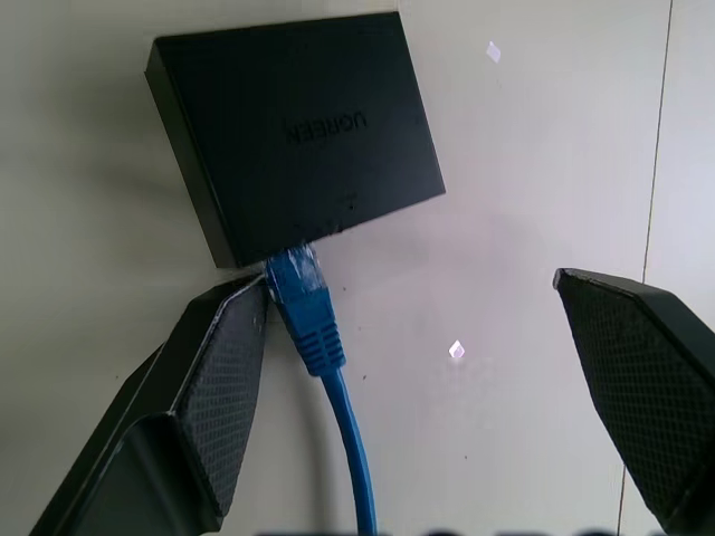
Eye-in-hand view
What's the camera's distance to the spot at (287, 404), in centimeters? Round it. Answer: 10 cm
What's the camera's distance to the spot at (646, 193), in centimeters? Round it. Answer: 19 cm
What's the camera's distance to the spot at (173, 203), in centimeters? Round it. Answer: 9 cm
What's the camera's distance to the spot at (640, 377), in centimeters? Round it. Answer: 7 cm
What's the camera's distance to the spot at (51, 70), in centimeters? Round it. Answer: 8 cm
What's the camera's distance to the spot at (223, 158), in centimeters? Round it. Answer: 8 cm
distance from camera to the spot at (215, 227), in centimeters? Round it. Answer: 9 cm
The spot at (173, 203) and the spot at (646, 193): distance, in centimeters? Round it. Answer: 19 cm
